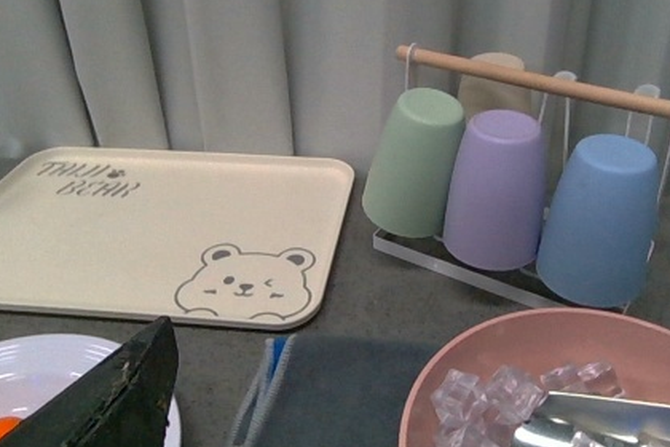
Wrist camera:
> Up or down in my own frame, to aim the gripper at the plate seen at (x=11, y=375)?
down
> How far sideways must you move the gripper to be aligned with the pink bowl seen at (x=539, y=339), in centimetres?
9.2 to the right
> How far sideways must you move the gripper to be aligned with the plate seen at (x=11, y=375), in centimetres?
25.6 to the left
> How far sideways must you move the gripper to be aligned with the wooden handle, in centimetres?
16.4 to the right
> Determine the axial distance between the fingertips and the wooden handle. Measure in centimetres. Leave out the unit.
38.6
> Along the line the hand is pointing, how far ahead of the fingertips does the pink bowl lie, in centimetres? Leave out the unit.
21.0
